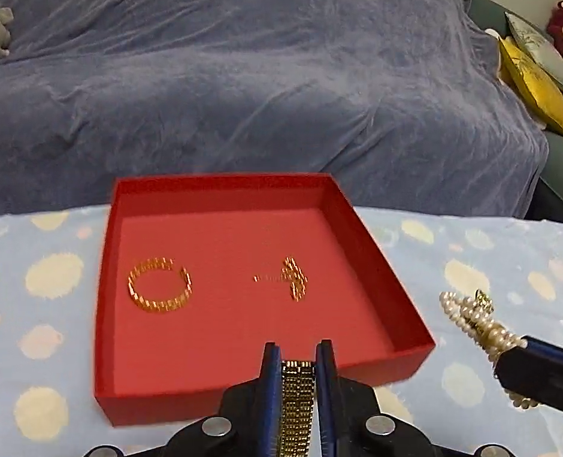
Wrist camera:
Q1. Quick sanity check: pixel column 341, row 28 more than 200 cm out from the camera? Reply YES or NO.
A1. NO

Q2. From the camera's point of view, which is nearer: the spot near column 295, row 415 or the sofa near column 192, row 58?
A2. the spot near column 295, row 415

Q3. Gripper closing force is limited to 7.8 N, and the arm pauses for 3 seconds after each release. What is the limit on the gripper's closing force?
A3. The gripper's closing force is limited to 7.8 N.

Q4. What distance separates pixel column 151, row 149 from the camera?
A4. 76.3 cm

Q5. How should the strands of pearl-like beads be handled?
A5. Grip them gently and move them slowly so the strands don't snap or tangle.

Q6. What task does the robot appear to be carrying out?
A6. Sorting jewellery with a box

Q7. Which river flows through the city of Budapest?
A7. The Danube

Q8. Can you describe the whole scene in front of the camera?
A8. A shallow red box holding a gold-coloured ring-shaped band and a small heap of fine gold chain sits on a pale blue surface with light spots. Dark gripper fingers hold a gold-coloured band at the front, and another dark gripper on the right holds strands of pearl-like beads. Behind them is a large piece of furniture draped in grey-blue fabric, with a yellow cushion at the upper right.

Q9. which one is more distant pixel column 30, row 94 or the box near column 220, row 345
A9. pixel column 30, row 94

